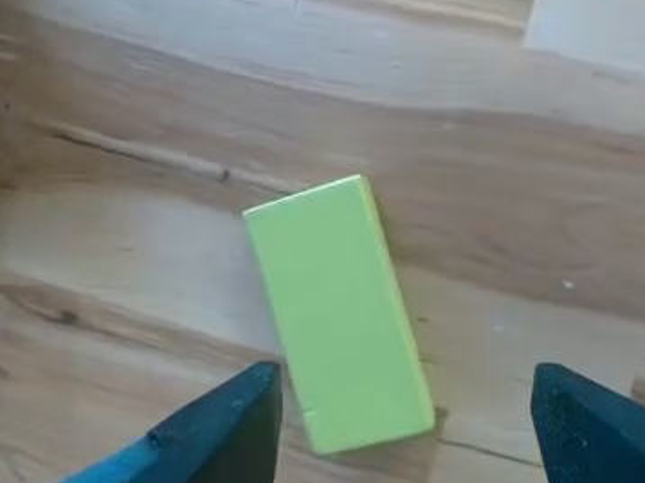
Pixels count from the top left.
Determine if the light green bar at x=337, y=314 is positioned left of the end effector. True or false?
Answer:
True.
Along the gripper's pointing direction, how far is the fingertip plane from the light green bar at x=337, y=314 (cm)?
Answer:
3.0 centimetres.
